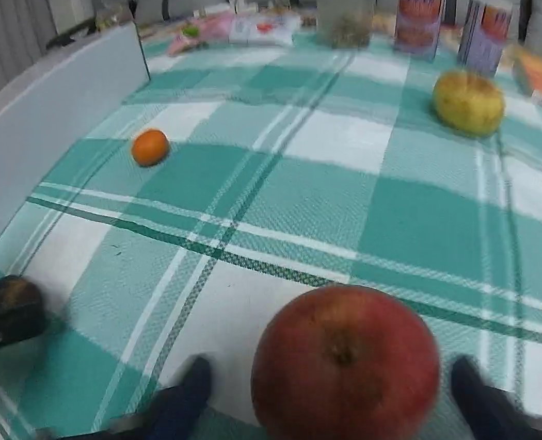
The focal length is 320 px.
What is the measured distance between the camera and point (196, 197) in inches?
8.75

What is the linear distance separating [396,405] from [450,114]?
0.251 metres

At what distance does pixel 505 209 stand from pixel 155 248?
0.240 m

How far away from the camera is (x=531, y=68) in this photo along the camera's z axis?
0.322 metres

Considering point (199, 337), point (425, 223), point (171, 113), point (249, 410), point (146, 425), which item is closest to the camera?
point (146, 425)

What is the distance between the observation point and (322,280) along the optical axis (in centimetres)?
16.5

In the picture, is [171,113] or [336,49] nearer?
[171,113]

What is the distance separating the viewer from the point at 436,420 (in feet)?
0.347

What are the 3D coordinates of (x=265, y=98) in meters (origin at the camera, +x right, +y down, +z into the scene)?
(-0.009, -0.125, 0.313)

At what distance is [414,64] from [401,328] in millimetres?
400

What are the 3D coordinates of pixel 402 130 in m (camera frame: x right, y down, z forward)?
(0.110, -0.081, 0.253)

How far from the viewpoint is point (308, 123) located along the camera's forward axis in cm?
27.0

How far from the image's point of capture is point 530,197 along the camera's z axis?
18.6 centimetres

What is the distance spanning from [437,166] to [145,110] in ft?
1.052

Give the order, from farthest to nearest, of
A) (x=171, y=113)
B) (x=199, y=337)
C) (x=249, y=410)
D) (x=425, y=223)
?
(x=171, y=113), (x=425, y=223), (x=199, y=337), (x=249, y=410)

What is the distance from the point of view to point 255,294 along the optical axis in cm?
16.5

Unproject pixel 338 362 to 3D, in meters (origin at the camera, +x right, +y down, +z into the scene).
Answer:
(0.018, 0.040, 0.082)

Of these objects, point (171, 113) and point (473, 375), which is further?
point (171, 113)

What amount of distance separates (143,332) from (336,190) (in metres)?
0.148

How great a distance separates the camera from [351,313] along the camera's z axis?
0.305 feet

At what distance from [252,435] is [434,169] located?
21.2 cm

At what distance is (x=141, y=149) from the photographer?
249 millimetres

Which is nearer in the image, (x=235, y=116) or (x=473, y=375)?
(x=473, y=375)
